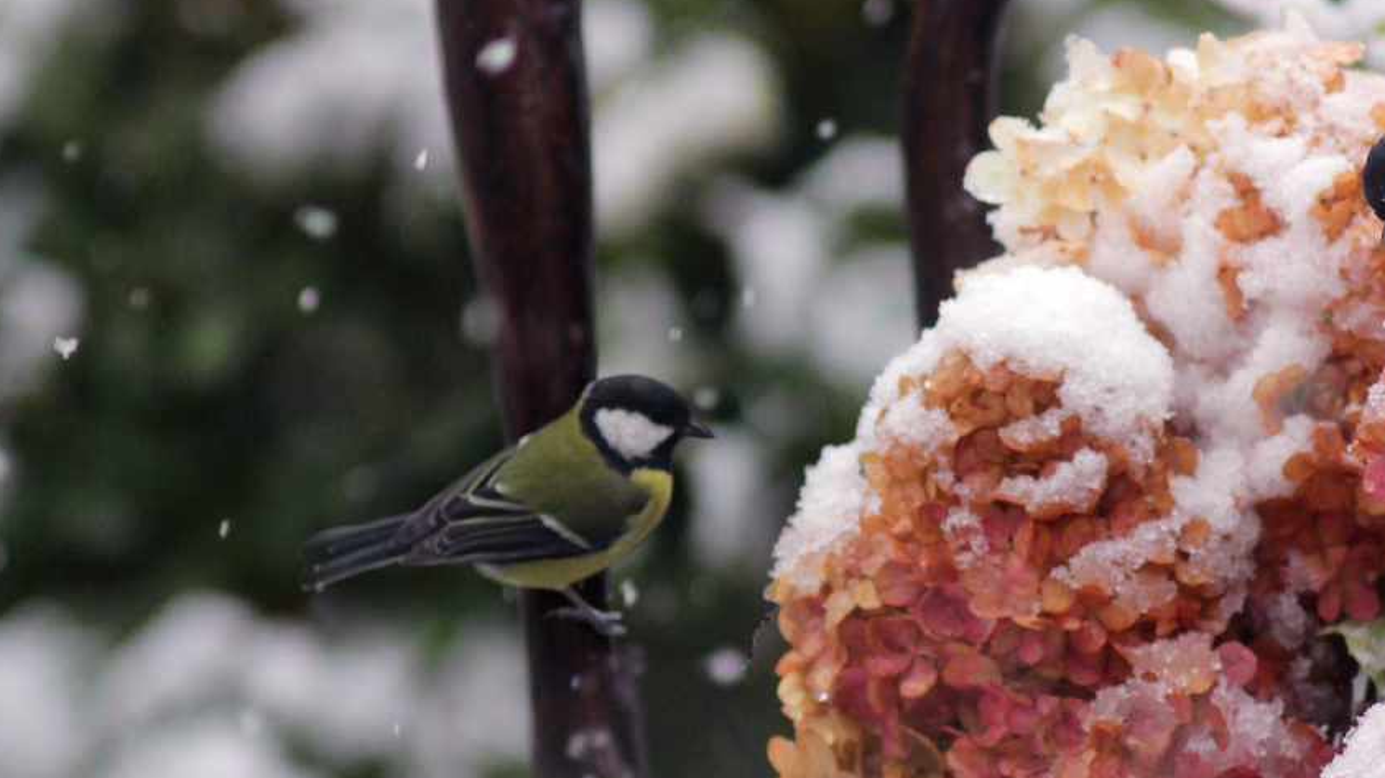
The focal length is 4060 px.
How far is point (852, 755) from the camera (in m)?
1.009
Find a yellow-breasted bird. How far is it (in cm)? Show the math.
Location: (540, 499)
Edges: (306, 584), (709, 431)
Size in pixels = sqrt((709 - 306)**2 + (584 - 431)**2) = 431 px
True size ~ 12.1 cm
Distance = focal length * true size / size in pixels = 4060 * 12.1 / 431 = 114.0 cm
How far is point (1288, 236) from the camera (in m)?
0.994
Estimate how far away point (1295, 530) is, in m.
0.978
